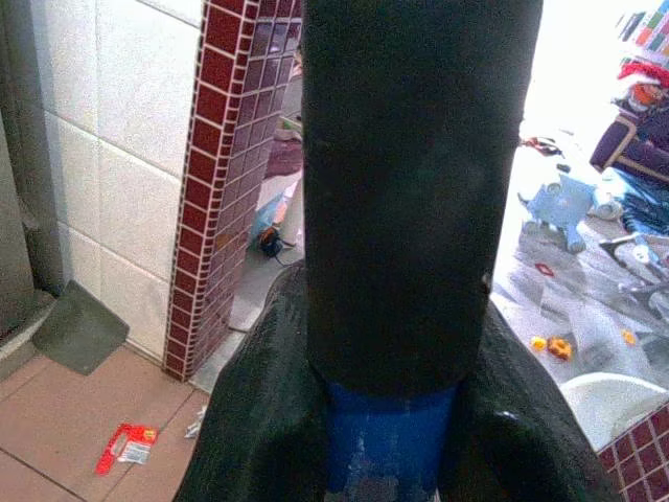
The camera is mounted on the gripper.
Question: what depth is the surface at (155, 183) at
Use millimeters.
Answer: 713

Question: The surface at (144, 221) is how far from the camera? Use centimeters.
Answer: 77.1

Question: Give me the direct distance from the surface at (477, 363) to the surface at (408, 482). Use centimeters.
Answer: 2.1

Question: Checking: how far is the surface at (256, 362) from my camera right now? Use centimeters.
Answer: 6.1

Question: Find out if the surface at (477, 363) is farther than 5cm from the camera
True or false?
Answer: true

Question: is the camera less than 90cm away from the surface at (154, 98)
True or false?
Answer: true

